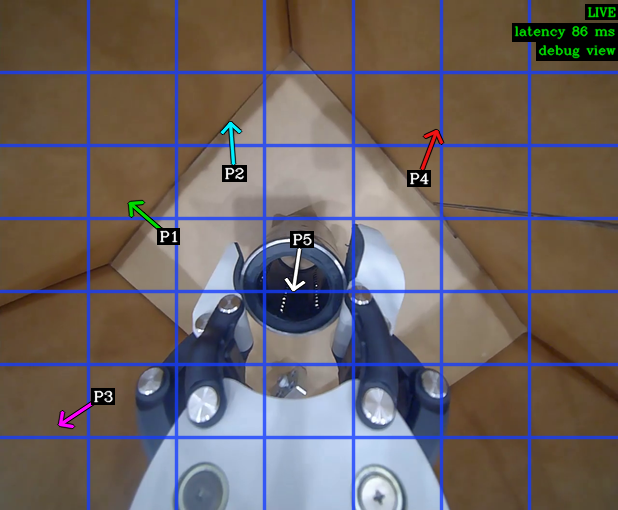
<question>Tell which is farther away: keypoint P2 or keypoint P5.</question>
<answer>Keypoint P2</answer>
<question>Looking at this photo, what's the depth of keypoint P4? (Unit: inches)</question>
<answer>3.8in</answer>
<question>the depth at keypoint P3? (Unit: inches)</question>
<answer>3.9in</answer>
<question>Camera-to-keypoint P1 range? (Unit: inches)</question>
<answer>5.6in</answer>
